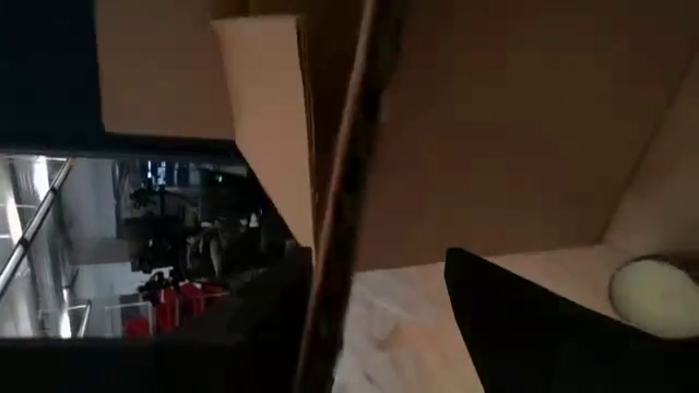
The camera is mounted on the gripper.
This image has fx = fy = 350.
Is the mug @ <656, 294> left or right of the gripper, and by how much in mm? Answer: Probably 217mm right.
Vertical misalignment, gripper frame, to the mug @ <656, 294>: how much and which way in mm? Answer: Just 100mm down.
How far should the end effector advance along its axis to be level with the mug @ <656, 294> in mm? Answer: 125mm along the approach axis.
